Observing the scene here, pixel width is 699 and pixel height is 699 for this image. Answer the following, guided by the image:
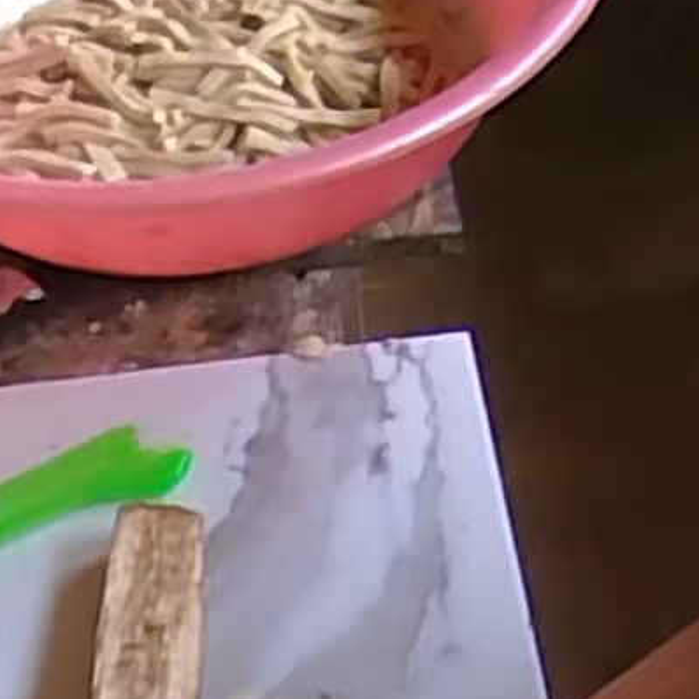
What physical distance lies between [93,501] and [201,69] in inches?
9.32

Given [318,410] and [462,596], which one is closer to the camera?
[462,596]

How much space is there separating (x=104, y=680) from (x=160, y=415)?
0.414ft

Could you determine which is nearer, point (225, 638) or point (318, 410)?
point (225, 638)

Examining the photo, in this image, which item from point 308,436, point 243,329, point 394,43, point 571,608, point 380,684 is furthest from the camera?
point 571,608

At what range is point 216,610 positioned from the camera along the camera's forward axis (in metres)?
0.489

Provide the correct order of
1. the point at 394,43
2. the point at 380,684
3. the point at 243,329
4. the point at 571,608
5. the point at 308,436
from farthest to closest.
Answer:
the point at 571,608 > the point at 394,43 > the point at 243,329 > the point at 308,436 > the point at 380,684

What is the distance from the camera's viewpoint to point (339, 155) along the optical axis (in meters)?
0.491

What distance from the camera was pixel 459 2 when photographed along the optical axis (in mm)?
731

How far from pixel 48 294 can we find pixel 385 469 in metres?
0.181

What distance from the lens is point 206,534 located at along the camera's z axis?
50.8cm

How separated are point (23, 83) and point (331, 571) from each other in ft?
1.077

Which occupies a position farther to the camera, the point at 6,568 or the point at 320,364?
the point at 320,364

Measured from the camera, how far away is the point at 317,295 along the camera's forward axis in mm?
622

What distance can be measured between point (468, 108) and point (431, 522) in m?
0.159

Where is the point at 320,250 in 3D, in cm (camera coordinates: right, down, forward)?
(-1.3, -4.6, 61.5)

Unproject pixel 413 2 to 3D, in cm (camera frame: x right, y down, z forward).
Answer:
(3.6, -19.5, 74.2)

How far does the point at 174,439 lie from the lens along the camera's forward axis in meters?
0.534

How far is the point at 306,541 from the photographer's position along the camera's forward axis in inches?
19.92

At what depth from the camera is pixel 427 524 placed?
1.683 ft

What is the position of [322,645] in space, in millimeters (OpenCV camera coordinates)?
(-10, 104, 479)

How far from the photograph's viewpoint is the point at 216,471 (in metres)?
0.529

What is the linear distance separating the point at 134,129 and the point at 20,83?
0.086 metres
